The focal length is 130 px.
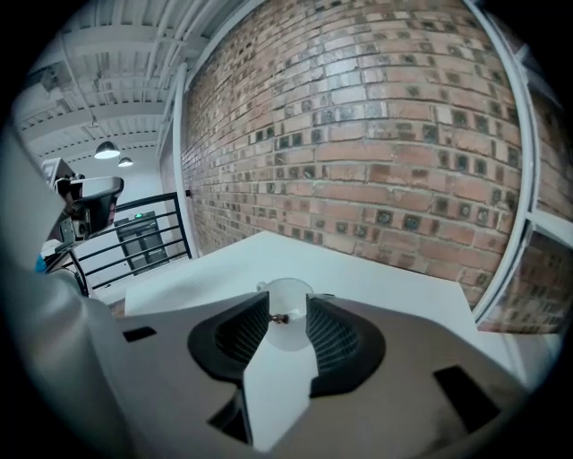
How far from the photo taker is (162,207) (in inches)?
65.60

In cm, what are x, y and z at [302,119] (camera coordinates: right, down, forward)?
(5.5, -39.1, 41.5)

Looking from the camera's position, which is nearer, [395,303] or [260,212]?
[395,303]

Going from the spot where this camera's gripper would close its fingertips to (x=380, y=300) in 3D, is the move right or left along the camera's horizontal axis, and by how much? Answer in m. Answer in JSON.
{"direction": "right", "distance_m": 0.224}

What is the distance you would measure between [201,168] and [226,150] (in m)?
0.517

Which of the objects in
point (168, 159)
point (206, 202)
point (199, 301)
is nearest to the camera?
point (199, 301)

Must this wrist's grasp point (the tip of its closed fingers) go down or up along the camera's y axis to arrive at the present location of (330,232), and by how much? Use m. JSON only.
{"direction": "up", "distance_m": 0.031}

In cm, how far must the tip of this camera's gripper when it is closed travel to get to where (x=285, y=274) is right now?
27.3

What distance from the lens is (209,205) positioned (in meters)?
1.132

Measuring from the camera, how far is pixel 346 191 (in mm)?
404

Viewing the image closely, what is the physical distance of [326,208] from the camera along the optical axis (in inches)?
18.22

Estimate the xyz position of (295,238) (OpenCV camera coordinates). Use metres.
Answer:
(0.038, 0.050, 0.587)

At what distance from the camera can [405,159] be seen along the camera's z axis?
0.888 feet

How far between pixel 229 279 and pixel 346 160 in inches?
19.53

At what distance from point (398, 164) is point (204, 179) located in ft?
4.398

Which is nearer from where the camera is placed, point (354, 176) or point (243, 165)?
point (354, 176)

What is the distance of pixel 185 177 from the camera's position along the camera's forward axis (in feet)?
4.943

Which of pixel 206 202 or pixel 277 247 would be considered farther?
pixel 206 202

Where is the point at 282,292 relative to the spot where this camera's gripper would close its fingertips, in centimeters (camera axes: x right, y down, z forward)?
(-0.1, 5.3, 9.6)

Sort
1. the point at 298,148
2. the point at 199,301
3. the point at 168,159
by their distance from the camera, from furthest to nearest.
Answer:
the point at 168,159 → the point at 298,148 → the point at 199,301

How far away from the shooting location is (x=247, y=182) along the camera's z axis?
0.693 m

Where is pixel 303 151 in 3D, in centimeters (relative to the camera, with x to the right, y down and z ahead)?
(5.8, -27.7, 45.3)

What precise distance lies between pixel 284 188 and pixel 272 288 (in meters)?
0.436

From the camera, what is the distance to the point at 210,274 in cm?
36.1

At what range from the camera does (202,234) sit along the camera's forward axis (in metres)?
1.515

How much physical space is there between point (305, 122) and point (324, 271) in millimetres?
508

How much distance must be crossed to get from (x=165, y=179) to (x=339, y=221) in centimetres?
375.7
